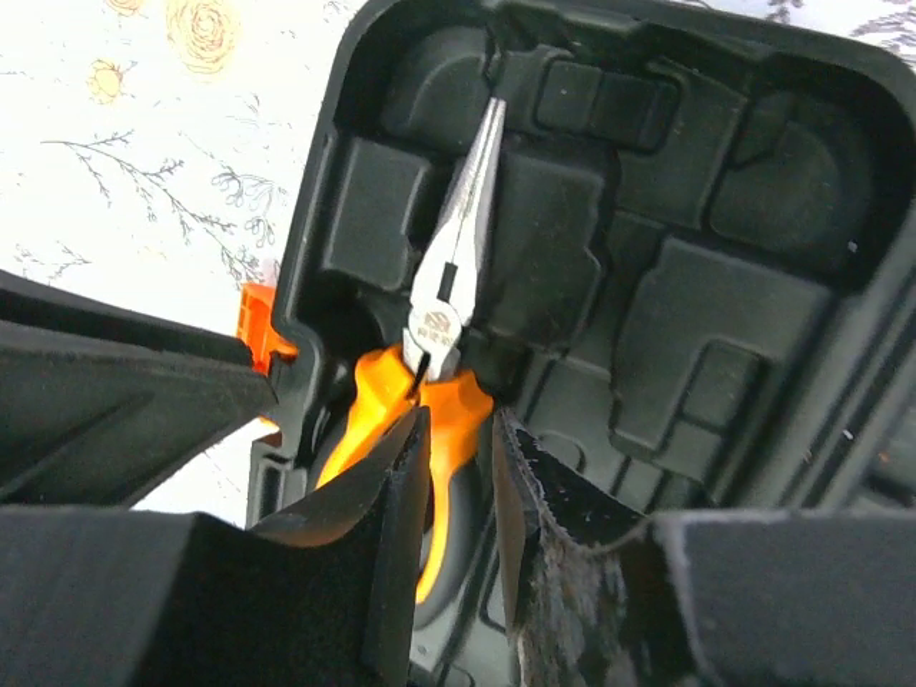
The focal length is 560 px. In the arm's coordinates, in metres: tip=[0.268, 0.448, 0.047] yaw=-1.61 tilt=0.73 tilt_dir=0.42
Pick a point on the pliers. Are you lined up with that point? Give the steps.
Pliers: at (405, 375)
Spot straight below the gripper: (481, 401)
Gap right in the image ~ -0.018 m
Gap up in the image ~ 0.009 m
Image right, in the arm's axes = (cos(yaw), sin(yaw)) = (cos(-1.61), sin(-1.61)) = (-0.039, -0.999)
Image up, in the arm's axes = (-sin(yaw), cos(yaw)) = (0.999, -0.039)
Move = gap right * image right + gap up * image up = -0.018 * (-0.039, -0.999) + 0.009 * (0.999, -0.039) = (0.010, 0.018) m
Target = tip + move = (0.268, 0.448) + (0.010, 0.018) = (0.278, 0.466) m
Length of the move = sqrt(0.010**2 + 0.018**2) = 0.021 m
Lined up (within 0.02 m)? 0.021 >= 0.02, so no
